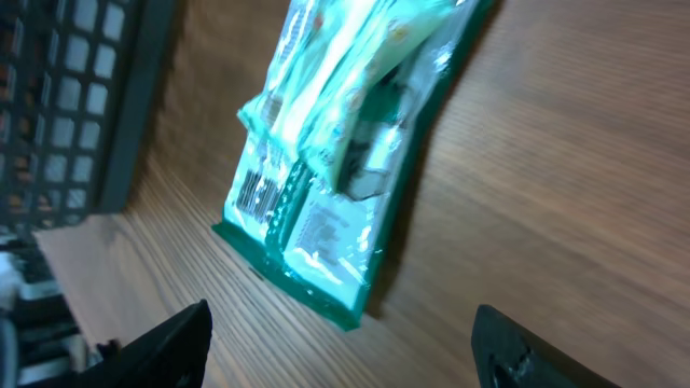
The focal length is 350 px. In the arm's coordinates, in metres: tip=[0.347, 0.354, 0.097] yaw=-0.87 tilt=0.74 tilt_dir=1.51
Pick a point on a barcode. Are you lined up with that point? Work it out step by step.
Barcode: pixel (260, 193)
Where the gripper would land, going straight down: (454, 269)
Error right in the picture ≈ -0.133 m
Error up in the picture ≈ 0.043 m
Picture right, in the arm's axes = (cos(yaw), sin(yaw)) = (cos(-0.87), sin(-0.87)) = (0.645, -0.764)
Picture up, in the arm's axes = (-sin(yaw), cos(yaw)) = (0.764, 0.645)
Move = error right × picture right + error up × picture up = -0.133 × (0.645, -0.764) + 0.043 × (0.764, 0.645) = (-0.053, 0.129) m
Goal = tip + move = (0.347, 0.354) + (-0.053, 0.129) = (0.294, 0.483) m
Length of the move = √((-0.053)² + 0.129²) = 0.139 m
Lined up (within 0.02 m)? 0.139 ≥ 0.02, so no
